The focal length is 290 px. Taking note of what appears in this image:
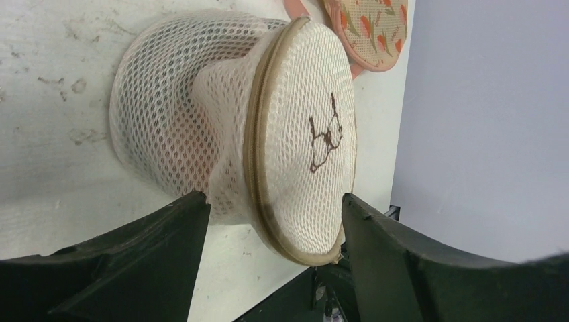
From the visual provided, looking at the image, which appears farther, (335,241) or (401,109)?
(401,109)

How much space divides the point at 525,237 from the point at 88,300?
2.556 ft

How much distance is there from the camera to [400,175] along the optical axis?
746 mm

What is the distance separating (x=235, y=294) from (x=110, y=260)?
0.296m

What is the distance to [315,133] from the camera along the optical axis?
0.608ft

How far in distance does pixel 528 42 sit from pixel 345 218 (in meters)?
0.661

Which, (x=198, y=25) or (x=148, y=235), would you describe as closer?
(x=148, y=235)

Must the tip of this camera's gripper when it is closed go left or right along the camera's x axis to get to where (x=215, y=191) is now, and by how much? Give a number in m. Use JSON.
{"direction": "left", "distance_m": 0.033}

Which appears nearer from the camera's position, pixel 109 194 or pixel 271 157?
pixel 271 157

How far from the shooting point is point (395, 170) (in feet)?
2.464

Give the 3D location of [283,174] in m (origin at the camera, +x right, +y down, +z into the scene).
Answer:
(0.000, 0.006, 0.163)

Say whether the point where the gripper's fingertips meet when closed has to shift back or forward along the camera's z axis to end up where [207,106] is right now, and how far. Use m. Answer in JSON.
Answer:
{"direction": "forward", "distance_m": 0.026}

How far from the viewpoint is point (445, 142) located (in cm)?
67.0

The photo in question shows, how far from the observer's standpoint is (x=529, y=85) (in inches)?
22.12

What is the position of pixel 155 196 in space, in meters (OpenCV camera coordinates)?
(-0.104, 0.026, 0.236)

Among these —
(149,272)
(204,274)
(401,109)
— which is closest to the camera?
(149,272)

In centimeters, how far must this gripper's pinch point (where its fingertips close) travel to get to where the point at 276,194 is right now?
0.8

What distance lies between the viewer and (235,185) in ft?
0.514

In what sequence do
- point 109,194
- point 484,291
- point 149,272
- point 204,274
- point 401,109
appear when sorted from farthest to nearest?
1. point 401,109
2. point 204,274
3. point 109,194
4. point 149,272
5. point 484,291

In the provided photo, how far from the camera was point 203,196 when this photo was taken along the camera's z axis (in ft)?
0.463

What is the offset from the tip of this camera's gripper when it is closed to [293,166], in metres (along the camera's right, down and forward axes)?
(0.011, -0.016, 0.021)

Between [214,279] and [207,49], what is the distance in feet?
0.751

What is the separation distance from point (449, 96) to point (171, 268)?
0.713 m

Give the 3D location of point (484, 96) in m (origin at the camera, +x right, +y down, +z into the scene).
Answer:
(0.428, -0.144, 0.610)

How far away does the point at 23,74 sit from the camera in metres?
0.162

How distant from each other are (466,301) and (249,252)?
12.15 inches

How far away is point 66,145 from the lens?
0.600 ft
